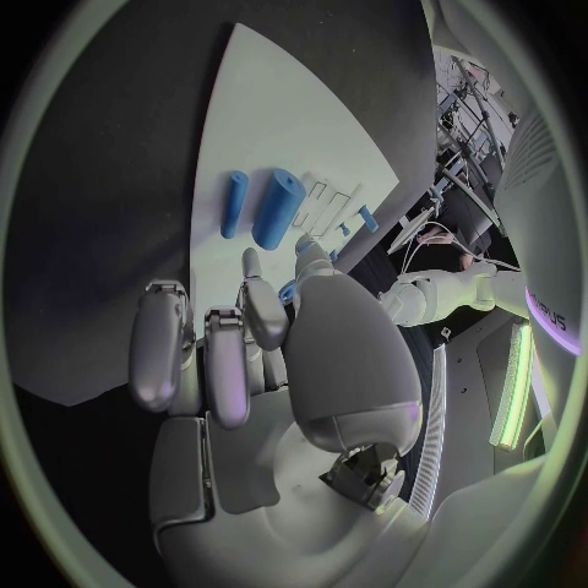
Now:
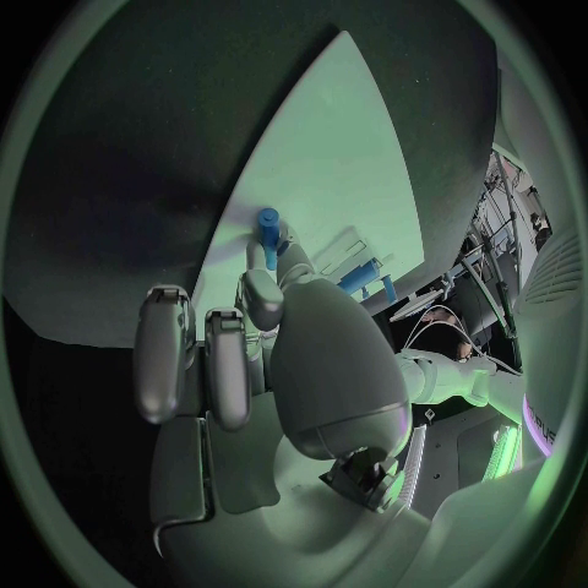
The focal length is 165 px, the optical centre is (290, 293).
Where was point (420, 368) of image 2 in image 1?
[419, 288]
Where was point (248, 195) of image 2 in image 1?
[209, 180]
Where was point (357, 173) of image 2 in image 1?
[295, 124]
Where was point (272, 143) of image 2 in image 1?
[215, 134]
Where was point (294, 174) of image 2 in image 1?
[241, 149]
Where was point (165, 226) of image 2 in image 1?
[152, 235]
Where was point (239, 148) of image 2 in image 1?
[191, 149]
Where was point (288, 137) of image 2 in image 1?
[226, 124]
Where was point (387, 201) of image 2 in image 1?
[334, 137]
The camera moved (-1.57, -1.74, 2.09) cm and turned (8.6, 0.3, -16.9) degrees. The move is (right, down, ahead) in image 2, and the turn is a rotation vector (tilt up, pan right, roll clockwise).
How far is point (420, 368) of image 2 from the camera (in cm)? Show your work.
In image 1: (419, 288)
Lens distortion: too large to triangulate
Depth by eye ≈ 31.9 cm
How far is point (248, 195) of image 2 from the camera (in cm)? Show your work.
In image 1: (209, 180)
Lens distortion: too large to triangulate
Depth by eye ≈ 9.7 cm
